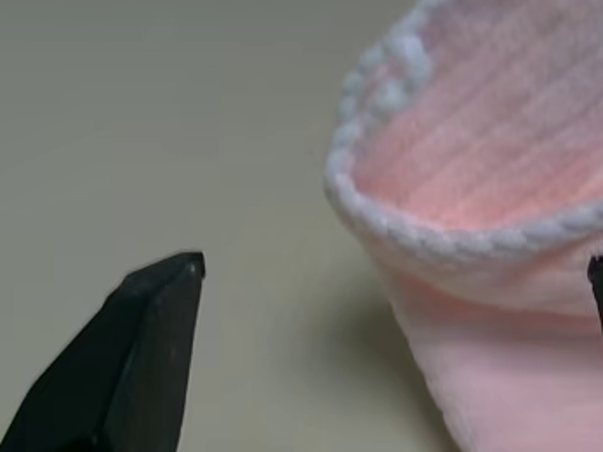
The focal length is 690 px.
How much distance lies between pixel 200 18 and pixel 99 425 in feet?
2.126

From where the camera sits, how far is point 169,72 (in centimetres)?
56.9

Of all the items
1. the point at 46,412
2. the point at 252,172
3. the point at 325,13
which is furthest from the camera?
the point at 325,13

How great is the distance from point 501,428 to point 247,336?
12.2 cm

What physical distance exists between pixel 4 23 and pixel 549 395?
649mm

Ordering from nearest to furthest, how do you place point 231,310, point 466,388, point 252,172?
point 466,388
point 231,310
point 252,172

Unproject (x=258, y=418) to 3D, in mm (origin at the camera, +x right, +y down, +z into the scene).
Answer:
(-17, 76, 275)

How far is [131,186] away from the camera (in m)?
0.422

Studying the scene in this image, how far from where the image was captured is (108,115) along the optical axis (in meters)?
0.505

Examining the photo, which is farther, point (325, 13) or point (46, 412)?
point (325, 13)

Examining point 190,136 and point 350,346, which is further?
point 190,136

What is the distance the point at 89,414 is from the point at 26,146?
1.415ft

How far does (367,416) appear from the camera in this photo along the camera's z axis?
0.272 m

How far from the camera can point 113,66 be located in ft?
1.905

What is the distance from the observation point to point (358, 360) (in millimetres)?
297

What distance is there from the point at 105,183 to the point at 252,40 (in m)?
0.250

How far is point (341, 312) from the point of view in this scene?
1.055ft

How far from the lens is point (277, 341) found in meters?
0.308

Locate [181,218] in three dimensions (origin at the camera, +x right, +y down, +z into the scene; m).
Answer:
(-0.067, -0.005, 0.391)

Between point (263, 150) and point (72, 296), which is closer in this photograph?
point (72, 296)

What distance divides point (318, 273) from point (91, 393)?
0.267m

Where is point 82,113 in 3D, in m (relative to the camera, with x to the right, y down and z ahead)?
(-0.161, -0.083, 0.510)

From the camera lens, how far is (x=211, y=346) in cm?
30.7
